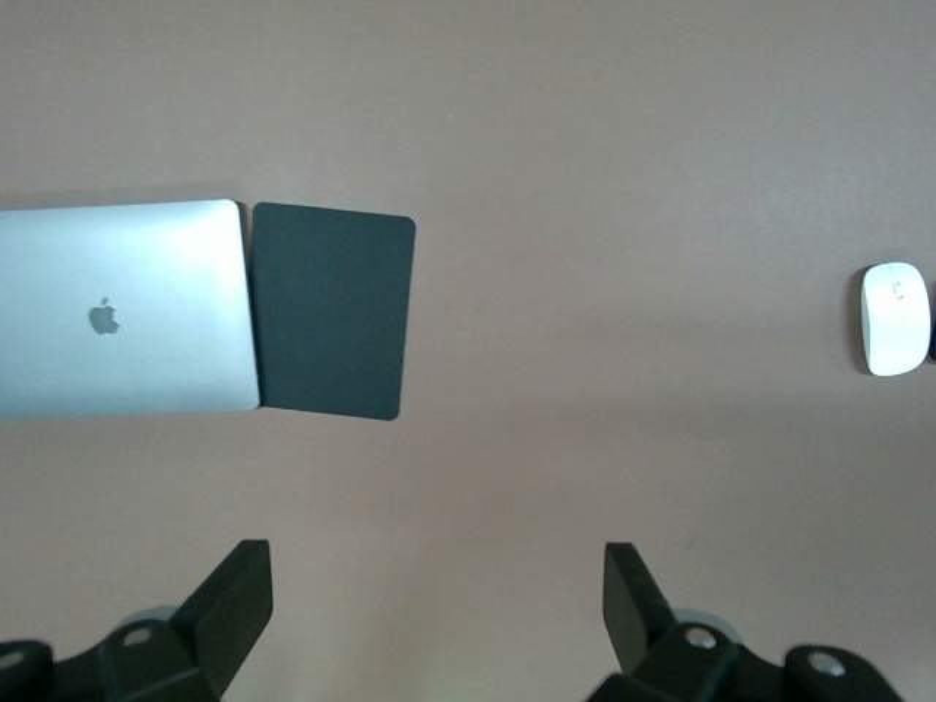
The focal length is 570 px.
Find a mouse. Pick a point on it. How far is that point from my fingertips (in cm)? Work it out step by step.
Where the fingertips would meet: at (437, 571), depth ≈ 16.4 cm
Mouse: at (894, 319), depth ≈ 54.1 cm
Ahead = object depth − fingertip depth = 54.1 − 16.4 = 37.7 cm
Right of the fingertips ≈ 41.7 cm
Down from the fingertips ≈ -9.9 cm
Distance = √(ahead² + right² + down²) = √(37.7² + 41.7² + (-9.9)²) = 57.1 cm
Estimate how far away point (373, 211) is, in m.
0.56
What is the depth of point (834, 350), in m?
0.57
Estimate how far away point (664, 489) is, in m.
0.60
